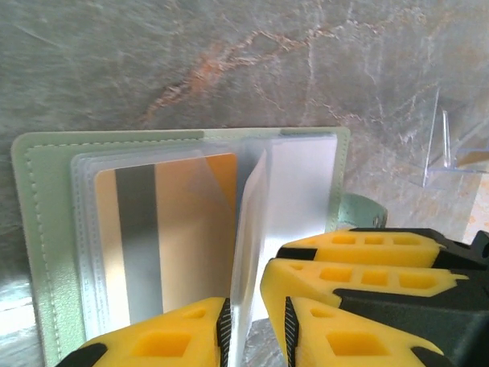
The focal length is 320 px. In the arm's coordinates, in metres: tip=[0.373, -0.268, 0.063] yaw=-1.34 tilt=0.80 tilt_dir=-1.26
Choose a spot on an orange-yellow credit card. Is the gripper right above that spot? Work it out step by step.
Orange-yellow credit card: pixel (193, 232)
Where the gripper would land: (174, 253)
Gap right in the picture ≈ 0.009 m
Gap up in the picture ≈ 0.005 m
Picture right, in the arm's axes = (cos(yaw), sin(yaw)) = (cos(-1.34), sin(-1.34)) = (0.229, -0.973)
Picture up, in the arm's axes = (-sin(yaw), cos(yaw)) = (0.973, 0.229)
Move = gap right × picture right + gap up × picture up = 0.009 × (0.229, -0.973) + 0.005 × (0.973, 0.229) = (0.007, -0.008) m
New position = tip + move = (0.373, -0.268) + (0.007, -0.008) = (0.380, -0.276) m
Distance to move = √(0.007² + (-0.008)²) = 0.011 m
Lined up (within 0.02 m)? 0.011 < 0.02, so yes
